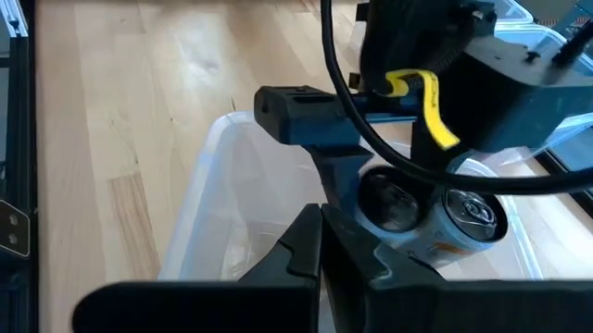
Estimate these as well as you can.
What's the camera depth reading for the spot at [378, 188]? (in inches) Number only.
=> 8.8
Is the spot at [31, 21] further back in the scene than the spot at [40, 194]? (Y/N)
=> Y
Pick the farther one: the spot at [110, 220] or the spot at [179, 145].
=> spot at [179, 145]
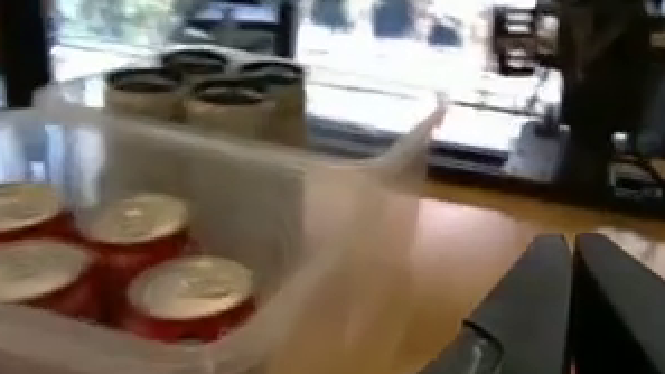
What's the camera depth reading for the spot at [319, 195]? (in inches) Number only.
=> 17.0
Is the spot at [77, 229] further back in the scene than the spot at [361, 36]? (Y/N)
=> N
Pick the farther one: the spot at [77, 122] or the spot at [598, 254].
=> spot at [77, 122]
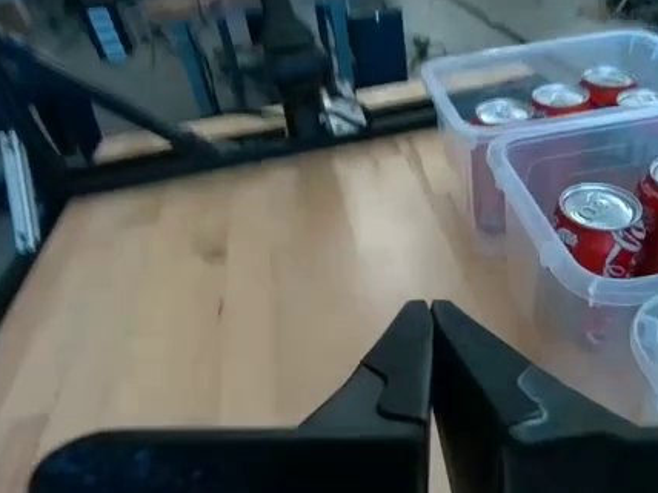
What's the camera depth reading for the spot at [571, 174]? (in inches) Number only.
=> 15.5
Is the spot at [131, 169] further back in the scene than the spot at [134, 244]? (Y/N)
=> Y
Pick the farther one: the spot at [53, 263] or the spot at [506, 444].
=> spot at [53, 263]
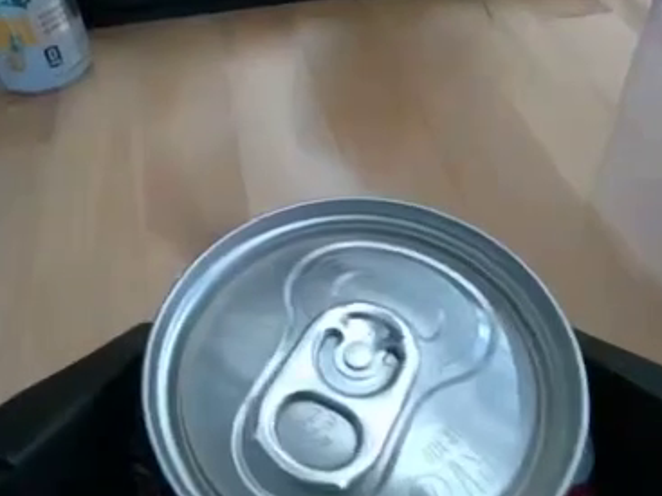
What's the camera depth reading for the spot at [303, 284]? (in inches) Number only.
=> 3.5
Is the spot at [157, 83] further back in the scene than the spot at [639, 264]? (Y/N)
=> Y
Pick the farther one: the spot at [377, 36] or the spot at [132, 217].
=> spot at [377, 36]
